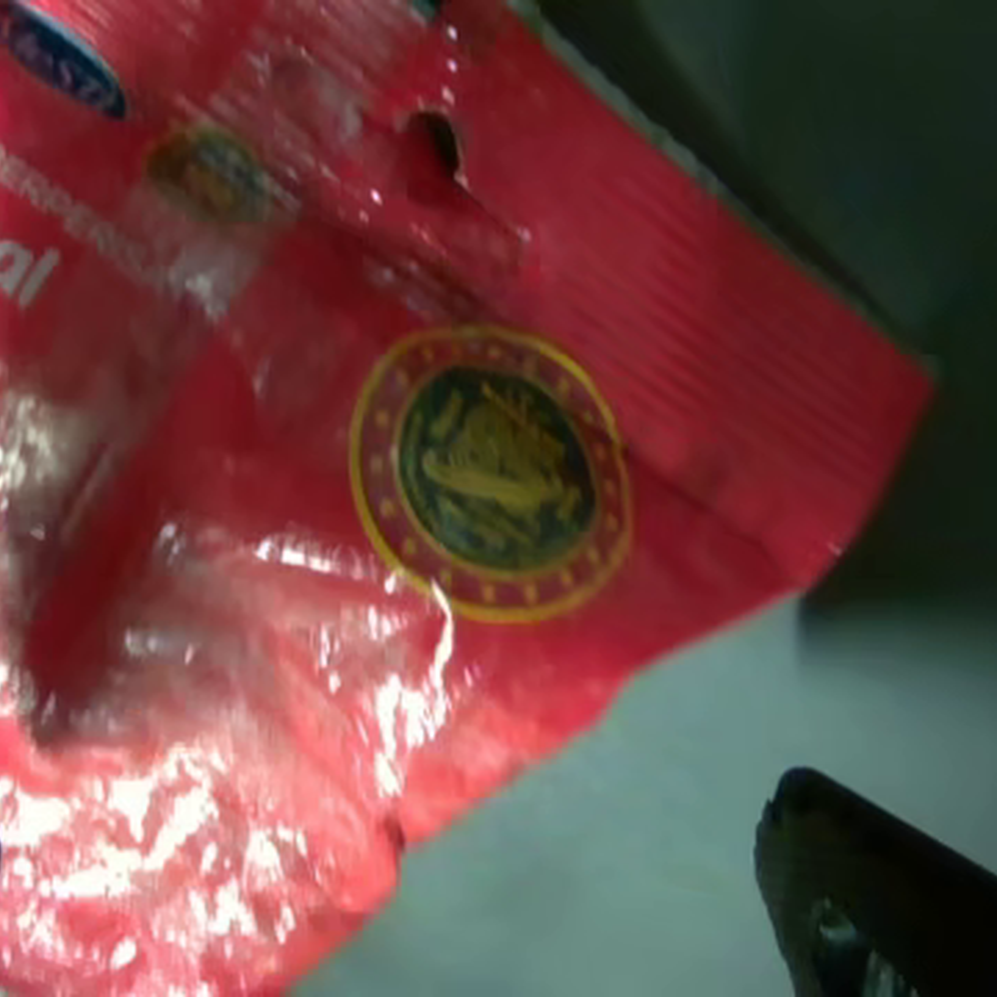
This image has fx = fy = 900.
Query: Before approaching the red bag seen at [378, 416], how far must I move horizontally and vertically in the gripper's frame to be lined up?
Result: Move 0.2 cm right and 4.1 cm up.
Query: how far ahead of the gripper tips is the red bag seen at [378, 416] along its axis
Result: 1.2 cm or so.
